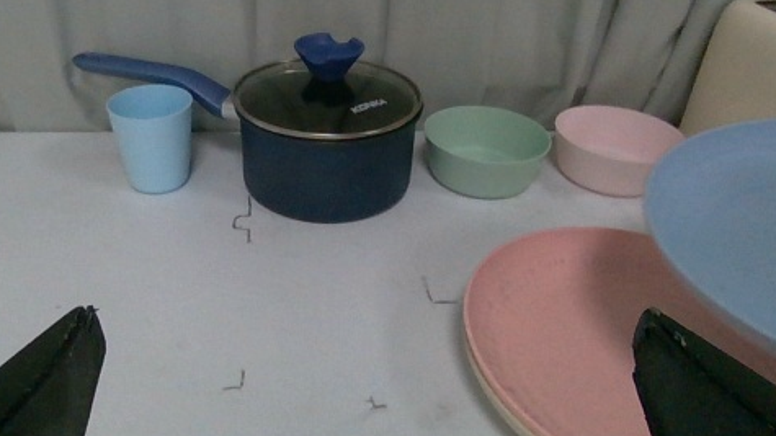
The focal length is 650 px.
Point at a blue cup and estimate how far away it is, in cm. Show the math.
Location: (149, 113)
Edges: (149, 84), (149, 193)
Apparent size = 193 - 84 = 109 px
Actual size ≈ 10.3 cm
Distance from the camera = focal length * actual size / apparent size = 650 * 10.3 / 109 = 61.4 cm
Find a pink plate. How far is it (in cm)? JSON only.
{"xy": [554, 304], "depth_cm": 46.0}
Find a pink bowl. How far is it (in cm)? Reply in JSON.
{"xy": [613, 159], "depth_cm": 58.7}
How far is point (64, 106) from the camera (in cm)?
67.8
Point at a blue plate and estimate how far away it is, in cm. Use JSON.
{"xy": [732, 195], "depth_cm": 43.4}
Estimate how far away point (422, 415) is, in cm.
39.4
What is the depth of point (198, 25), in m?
0.625
